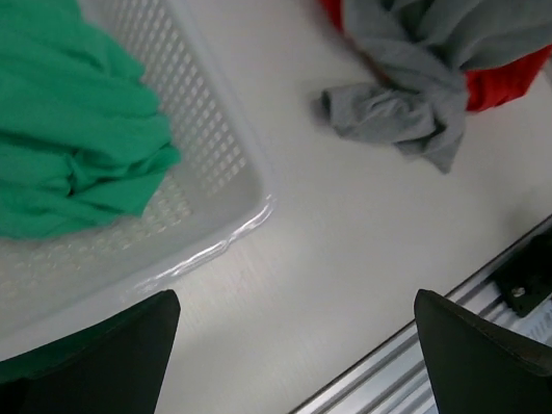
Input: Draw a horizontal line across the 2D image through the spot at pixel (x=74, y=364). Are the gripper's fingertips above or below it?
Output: above
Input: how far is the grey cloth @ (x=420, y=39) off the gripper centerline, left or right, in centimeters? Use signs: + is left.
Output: -14.0
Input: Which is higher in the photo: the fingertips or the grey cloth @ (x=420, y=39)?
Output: the grey cloth @ (x=420, y=39)
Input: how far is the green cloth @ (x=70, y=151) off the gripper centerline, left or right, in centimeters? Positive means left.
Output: 17.3
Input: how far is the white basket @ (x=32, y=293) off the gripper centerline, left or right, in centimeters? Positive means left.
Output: 21.8
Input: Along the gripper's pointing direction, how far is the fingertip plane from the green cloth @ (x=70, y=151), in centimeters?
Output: 17.1
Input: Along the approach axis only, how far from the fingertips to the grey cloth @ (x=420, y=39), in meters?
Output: 0.402
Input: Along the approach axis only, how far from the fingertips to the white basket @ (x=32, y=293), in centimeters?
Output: 10.1
